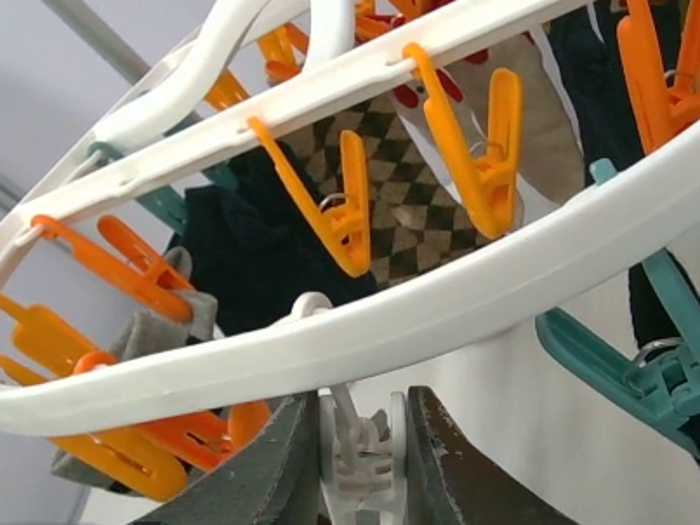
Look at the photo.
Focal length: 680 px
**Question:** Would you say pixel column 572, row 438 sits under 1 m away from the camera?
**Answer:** Yes.

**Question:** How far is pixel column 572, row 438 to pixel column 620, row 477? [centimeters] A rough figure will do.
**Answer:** 5 cm

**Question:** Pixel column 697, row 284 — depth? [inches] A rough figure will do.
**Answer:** 22 in, roughly.

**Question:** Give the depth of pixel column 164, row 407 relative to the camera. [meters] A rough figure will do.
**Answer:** 0.15 m from the camera.

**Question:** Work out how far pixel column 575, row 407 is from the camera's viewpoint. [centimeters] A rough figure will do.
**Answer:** It's 55 cm away.

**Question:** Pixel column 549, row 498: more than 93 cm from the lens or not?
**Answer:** No.

